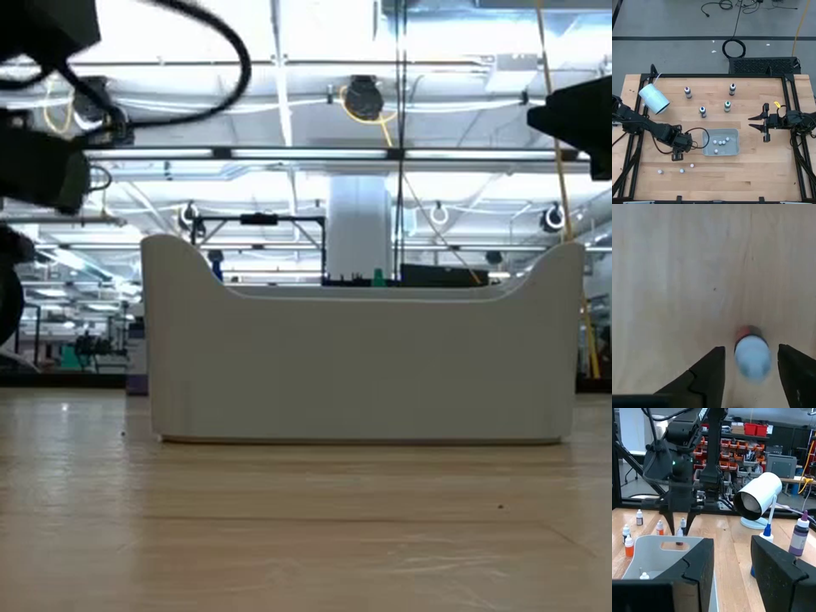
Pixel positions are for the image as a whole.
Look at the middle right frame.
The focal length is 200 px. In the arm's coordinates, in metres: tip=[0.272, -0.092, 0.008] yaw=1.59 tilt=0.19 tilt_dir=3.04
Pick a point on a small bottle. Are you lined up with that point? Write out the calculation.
Small bottle: at (751, 357)
Where the gripper would land: (749, 350)
Error right in the image ≈ 0.000 m
Error up in the image ≈ 0.001 m
Image right, in the arm's axes = (cos(yaw), sin(yaw)) = (cos(1.59), sin(1.59)) = (-0.019, 1.000)
Image up, in the arm's axes = (-sin(yaw), cos(yaw)) = (-1.000, -0.019)
Move = error right × image right + error up × image up = 0.000 × (-0.019, 1.000) + 0.001 × (-1.000, -0.019) = (-0.001, 0.000) m
Target = tip + move = (0.272, -0.092) + (-0.001, 0.000) = (0.271, -0.092) m
Length of the move = √((-0.001)² + 0.000²) = 0.001 m
Lined up (within 0.02 m)? 0.001 < 0.02, so yes
